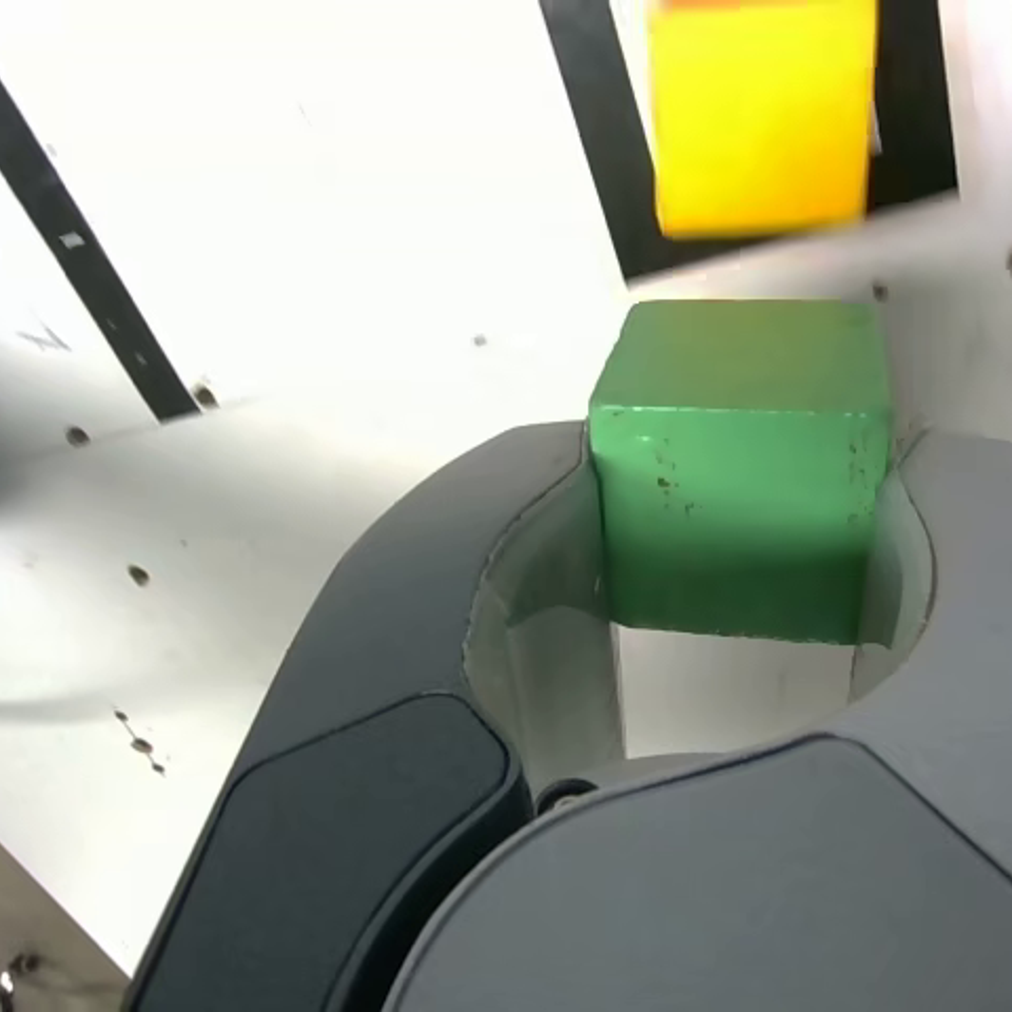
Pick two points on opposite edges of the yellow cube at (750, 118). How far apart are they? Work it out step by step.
Physical size ≈ 4.0 cm
Opposite edges: (653, 123), (870, 113)
Size in pixels = √((870 - 653)² + (123 - 113)²) = 217 px
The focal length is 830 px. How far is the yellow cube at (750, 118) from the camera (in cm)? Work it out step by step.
Depth = focal length · physical size / size in pixels = 830 · 4.0 / 217 = 15.3 cm
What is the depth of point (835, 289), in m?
0.246
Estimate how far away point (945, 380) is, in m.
0.255
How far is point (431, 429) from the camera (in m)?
0.295
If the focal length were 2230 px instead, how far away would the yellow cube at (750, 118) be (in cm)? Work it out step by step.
Depth = focal length · physical size / size in pixels = 2230 · 4.0 / 217 = 41.1 cm
